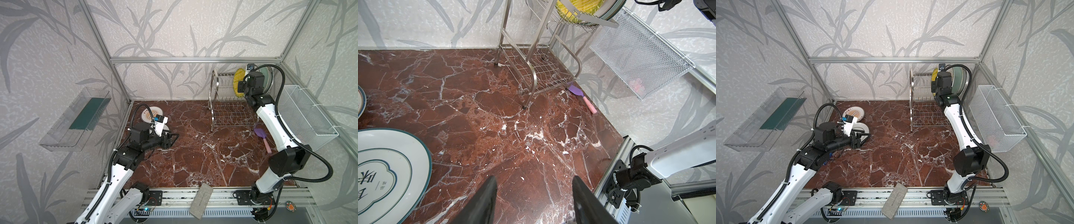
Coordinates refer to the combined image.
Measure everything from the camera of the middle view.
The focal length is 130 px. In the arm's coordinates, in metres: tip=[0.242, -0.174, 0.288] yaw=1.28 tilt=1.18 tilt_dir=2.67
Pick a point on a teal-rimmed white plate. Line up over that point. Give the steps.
Teal-rimmed white plate: at (387, 165)
Going straight down, the gripper lands at: (486, 209)
Error right in the picture ≈ -0.213 m
Error up in the picture ≈ 0.067 m
Picture right, in the arm's axes = (cos(yaw), sin(yaw)) = (cos(1.28), sin(1.28)) = (0.287, 0.958)
Picture up, in the arm's axes = (-sin(yaw), cos(yaw)) = (-0.958, 0.287)
Move = error right × picture right + error up × picture up = -0.213 × (0.287, 0.958) + 0.067 × (-0.958, 0.287) = (-0.125, -0.185) m
Goal = tip + move = (0.242, -0.174) + (-0.125, -0.185) = (0.117, -0.359) m
Length of the move = √((-0.125)² + (-0.185)²) = 0.223 m
Lined up already (within 0.02 m)? 0.223 ≥ 0.02, so no
